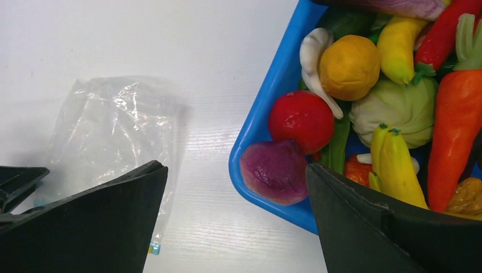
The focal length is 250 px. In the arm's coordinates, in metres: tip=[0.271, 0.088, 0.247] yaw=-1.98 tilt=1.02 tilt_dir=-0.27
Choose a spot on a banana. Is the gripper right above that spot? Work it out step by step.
Banana: pixel (398, 170)
Spot straight below the gripper: (253, 166)
Gap right in the image: about 0.125 m
Gap up in the image: about -0.002 m
Image right, in the arm's axes = (cos(yaw), sin(yaw)) = (cos(-1.98), sin(-1.98)) = (-0.398, -0.917)
Image up, in the arm's axes = (-sin(yaw), cos(yaw)) = (0.917, -0.398)
Move = gap right * image right + gap up * image up = 0.125 * (-0.398, -0.917) + (-0.002) * (0.917, -0.398) = (-0.052, -0.114) m
New position = tip + move = (0.271, 0.088) + (-0.052, -0.114) = (0.219, -0.026) m
Distance to move = sqrt((-0.052)^2 + (-0.114)^2) = 0.125 m
Lined up (within 0.02 m)? 0.125 >= 0.02, so no
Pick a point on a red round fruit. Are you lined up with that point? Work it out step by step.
Red round fruit: pixel (301, 119)
Spot straight below the gripper: (253, 166)
Gap right in the image: about 0.045 m
Gap up in the image: about 0.049 m
Image right, in the arm's axes = (cos(yaw), sin(yaw)) = (cos(-1.98), sin(-1.98)) = (-0.398, -0.917)
Image up, in the arm's axes = (-sin(yaw), cos(yaw)) = (0.917, -0.398)
Move = gap right * image right + gap up * image up = 0.045 * (-0.398, -0.917) + 0.049 * (0.917, -0.398) = (0.027, -0.061) m
New position = tip + move = (0.271, 0.088) + (0.027, -0.061) = (0.298, 0.027) m
Distance to move = sqrt(0.027^2 + (-0.061)^2) = 0.067 m
Lined up (within 0.02 m)? 0.067 >= 0.02, so no
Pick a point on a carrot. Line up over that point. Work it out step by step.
Carrot: pixel (457, 125)
Spot straight below the gripper: (253, 166)
Gap right in the image: about 0.189 m
Gap up in the image: about 0.040 m
Image right, in the arm's axes = (cos(yaw), sin(yaw)) = (cos(-1.98), sin(-1.98)) = (-0.398, -0.917)
Image up, in the arm's axes = (-sin(yaw), cos(yaw)) = (0.917, -0.398)
Move = gap right * image right + gap up * image up = 0.189 * (-0.398, -0.917) + 0.040 * (0.917, -0.398) = (-0.039, -0.189) m
New position = tip + move = (0.271, 0.088) + (-0.039, -0.189) = (0.232, -0.101) m
Distance to move = sqrt((-0.039)^2 + (-0.189)^2) = 0.193 m
Lined up before the move (within 0.02 m)? 0.193 >= 0.02, so no
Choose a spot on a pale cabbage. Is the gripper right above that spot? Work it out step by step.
Pale cabbage: pixel (392, 108)
Spot straight below the gripper: (253, 166)
Gap right in the image: about 0.137 m
Gap up in the image: about 0.061 m
Image right, in the arm's axes = (cos(yaw), sin(yaw)) = (cos(-1.98), sin(-1.98)) = (-0.398, -0.917)
Image up, in the arm's axes = (-sin(yaw), cos(yaw)) = (0.917, -0.398)
Move = gap right * image right + gap up * image up = 0.137 * (-0.398, -0.917) + 0.061 * (0.917, -0.398) = (0.001, -0.150) m
New position = tip + move = (0.271, 0.088) + (0.001, -0.150) = (0.272, -0.062) m
Distance to move = sqrt(0.001^2 + (-0.150)^2) = 0.150 m
Lined up (within 0.02 m)? 0.150 >= 0.02, so no
